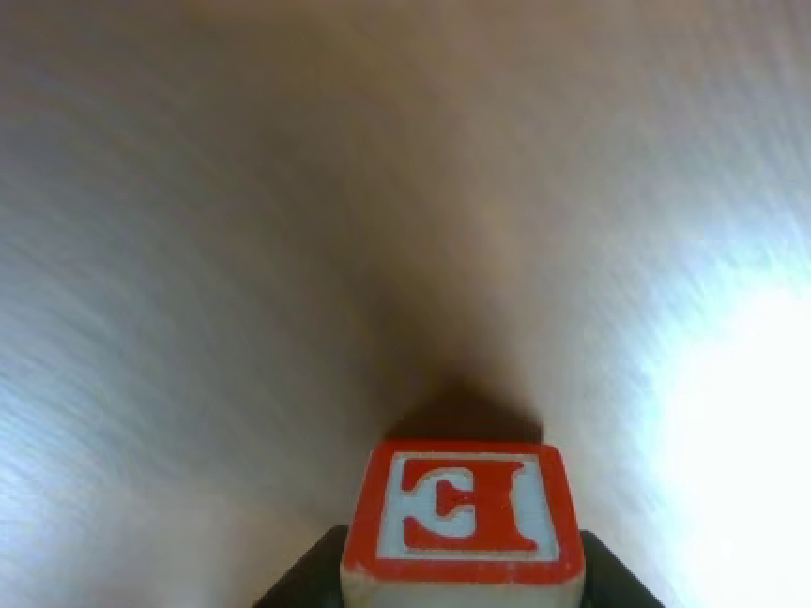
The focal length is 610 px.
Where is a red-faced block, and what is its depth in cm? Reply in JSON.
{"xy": [460, 573], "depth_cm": 7.1}
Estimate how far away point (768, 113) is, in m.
0.07
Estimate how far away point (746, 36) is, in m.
0.07
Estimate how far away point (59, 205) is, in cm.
7.7
